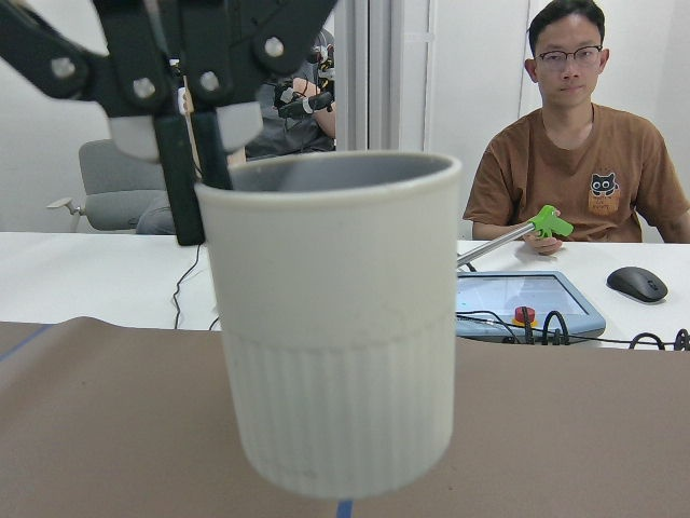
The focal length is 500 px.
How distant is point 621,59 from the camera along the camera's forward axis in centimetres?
216.4

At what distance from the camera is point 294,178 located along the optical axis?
6.46 inches

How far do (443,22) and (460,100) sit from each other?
1.124ft

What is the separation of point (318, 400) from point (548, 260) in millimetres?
1054

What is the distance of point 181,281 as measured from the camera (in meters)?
1.015

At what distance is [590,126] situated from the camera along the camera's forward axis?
1.340m

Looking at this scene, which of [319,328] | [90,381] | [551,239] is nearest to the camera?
[319,328]

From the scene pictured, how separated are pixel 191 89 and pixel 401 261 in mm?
65

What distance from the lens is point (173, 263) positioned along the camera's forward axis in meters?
1.112

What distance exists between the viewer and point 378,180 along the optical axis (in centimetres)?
16.7

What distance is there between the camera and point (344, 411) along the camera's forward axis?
4.92 inches

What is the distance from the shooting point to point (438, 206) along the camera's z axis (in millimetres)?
118

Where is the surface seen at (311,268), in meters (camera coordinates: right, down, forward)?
(-0.008, 0.002, 0.111)

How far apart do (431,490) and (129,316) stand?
685 millimetres

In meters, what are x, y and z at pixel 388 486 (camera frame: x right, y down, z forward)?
(0.011, 0.062, 0.135)

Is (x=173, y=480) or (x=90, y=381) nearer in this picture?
(x=173, y=480)

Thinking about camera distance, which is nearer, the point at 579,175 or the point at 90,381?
the point at 90,381

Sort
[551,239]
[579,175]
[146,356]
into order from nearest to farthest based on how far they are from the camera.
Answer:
1. [146,356]
2. [551,239]
3. [579,175]

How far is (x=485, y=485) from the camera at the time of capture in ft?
1.188

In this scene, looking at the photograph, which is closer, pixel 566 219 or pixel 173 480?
pixel 173 480

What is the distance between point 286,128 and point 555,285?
3.112ft

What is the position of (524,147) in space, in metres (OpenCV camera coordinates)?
(0.494, -0.305, 1.384)

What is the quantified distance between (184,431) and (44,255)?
97.1 cm
